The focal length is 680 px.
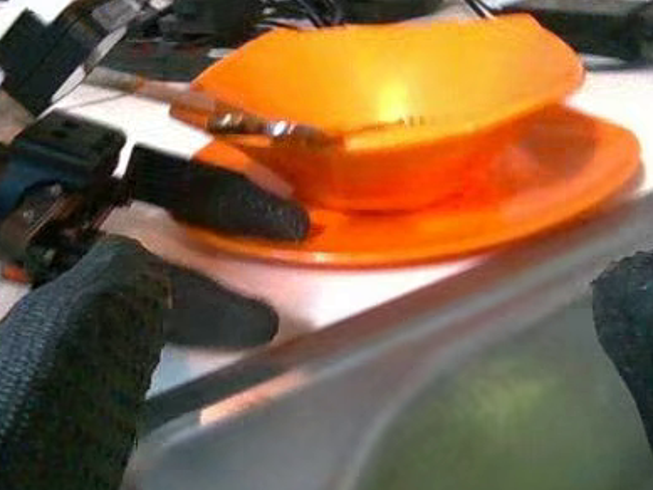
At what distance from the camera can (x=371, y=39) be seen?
1.171 feet

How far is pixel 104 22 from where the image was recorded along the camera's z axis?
200mm

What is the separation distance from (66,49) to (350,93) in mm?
184

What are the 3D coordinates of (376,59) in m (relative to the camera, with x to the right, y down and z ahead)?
(0.027, -0.099, 0.355)

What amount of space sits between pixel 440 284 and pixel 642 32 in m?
0.311

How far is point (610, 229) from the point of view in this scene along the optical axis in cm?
27.8

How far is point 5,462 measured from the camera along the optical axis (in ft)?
0.195

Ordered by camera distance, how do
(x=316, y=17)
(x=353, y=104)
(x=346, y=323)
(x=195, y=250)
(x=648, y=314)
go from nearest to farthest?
(x=648, y=314) → (x=346, y=323) → (x=195, y=250) → (x=353, y=104) → (x=316, y=17)

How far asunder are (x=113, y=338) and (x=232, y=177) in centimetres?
20.4

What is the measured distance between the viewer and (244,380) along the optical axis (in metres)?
0.221

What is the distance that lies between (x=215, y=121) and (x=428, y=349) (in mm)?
124

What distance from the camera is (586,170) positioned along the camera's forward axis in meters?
0.304

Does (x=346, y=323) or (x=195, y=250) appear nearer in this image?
(x=346, y=323)

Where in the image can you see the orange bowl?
[393,121]

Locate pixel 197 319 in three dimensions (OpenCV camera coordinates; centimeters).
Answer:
(-4.4, 2.5, 23.2)

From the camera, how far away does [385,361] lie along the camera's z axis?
8.76 inches

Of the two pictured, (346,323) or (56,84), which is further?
(346,323)

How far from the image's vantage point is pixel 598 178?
296 mm
